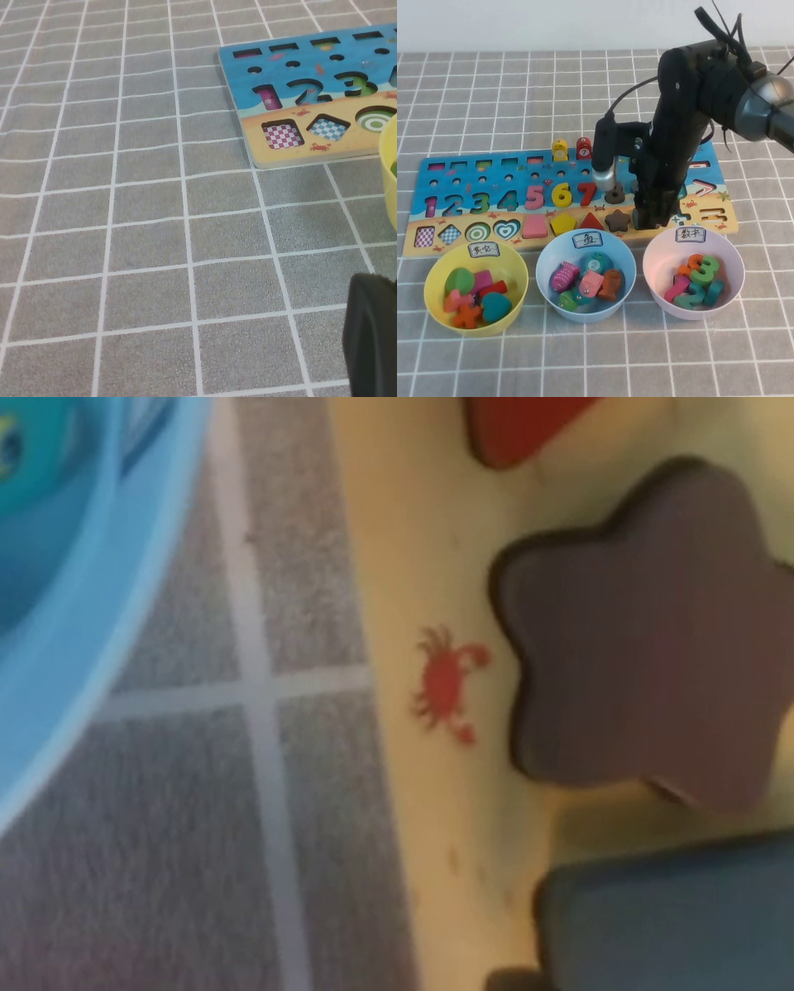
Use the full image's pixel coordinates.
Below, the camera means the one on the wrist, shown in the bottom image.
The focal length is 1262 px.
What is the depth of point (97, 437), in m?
0.126
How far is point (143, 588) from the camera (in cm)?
9.1
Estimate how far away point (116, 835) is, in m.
0.143
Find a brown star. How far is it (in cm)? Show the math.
Location: (671, 636)
Opposite edges: (549, 531), (766, 786)
Span in pixels = sqrt((766 - 549)^2 + (786 - 531)^2) = 335 px
Real span: about 3.6 cm
Depth = focal length * real span / span in pixels = 1262 * 3.6 / 335 = 13.6 cm
